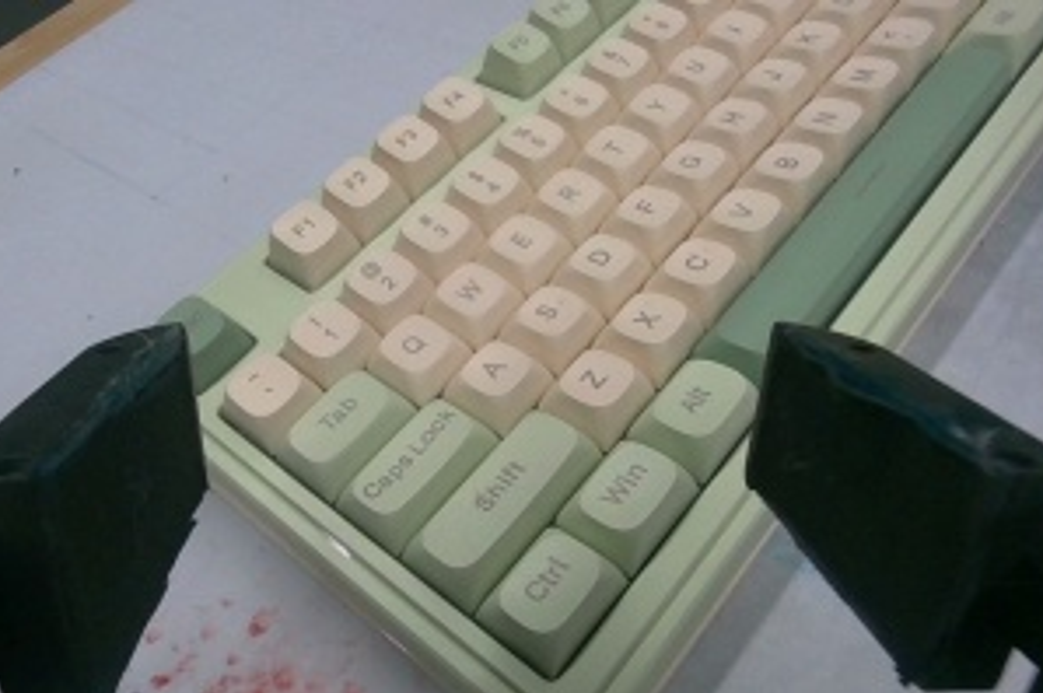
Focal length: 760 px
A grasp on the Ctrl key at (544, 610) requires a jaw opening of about 0.9 in.
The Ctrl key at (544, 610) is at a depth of 5.1 in.
